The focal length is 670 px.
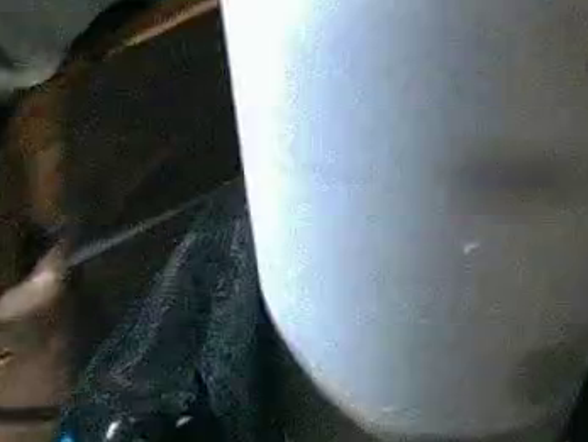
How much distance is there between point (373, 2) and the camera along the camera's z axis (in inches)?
1.83

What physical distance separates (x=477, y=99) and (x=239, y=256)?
3.9 centimetres

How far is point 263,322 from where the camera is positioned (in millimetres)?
76

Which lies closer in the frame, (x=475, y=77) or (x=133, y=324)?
(x=475, y=77)

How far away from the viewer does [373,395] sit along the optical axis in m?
0.07

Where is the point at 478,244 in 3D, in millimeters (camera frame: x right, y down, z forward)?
(16, 2, 57)

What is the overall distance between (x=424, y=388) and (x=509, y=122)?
0.103 feet

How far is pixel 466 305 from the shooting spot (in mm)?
61

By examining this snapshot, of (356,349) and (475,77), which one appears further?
(356,349)

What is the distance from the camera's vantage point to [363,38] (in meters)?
0.05

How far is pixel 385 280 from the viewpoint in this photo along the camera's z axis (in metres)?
0.06

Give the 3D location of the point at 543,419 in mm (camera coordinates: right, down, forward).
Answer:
(28, 23, 76)

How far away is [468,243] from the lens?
0.06m

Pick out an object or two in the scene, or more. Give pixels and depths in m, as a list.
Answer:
- tube [468, 95]: 0.048 m

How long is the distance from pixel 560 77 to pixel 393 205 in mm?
17

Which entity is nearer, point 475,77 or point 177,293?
point 475,77

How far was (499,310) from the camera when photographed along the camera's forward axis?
0.06 m
